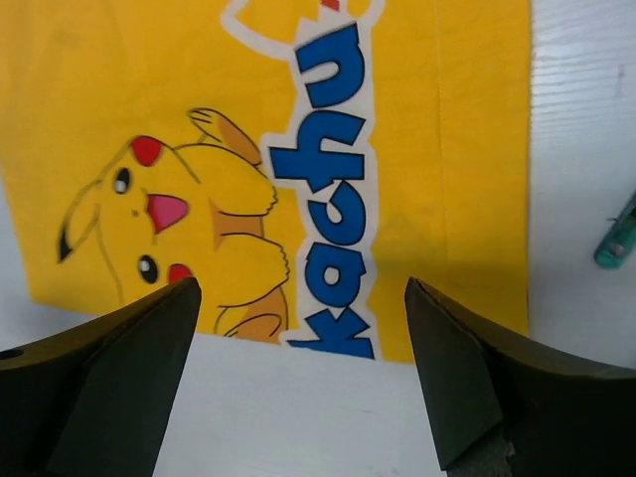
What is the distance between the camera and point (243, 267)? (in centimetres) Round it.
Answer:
Approx. 32cm.
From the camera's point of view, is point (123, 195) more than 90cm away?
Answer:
Nope.
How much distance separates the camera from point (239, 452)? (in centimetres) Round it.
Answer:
Approx. 38cm.
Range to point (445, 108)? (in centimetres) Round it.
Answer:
Approx. 23cm.
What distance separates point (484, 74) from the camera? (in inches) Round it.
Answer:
Approx. 8in.
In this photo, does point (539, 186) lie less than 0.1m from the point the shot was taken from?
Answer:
Nope.
